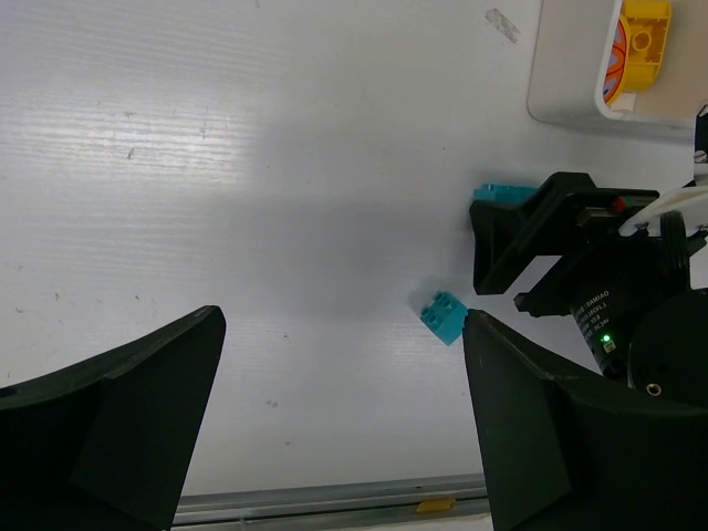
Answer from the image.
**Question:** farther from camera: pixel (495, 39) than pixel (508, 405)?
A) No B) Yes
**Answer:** B

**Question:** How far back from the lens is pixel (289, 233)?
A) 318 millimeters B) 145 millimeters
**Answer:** A

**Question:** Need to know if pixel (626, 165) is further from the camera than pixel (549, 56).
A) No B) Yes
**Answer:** B

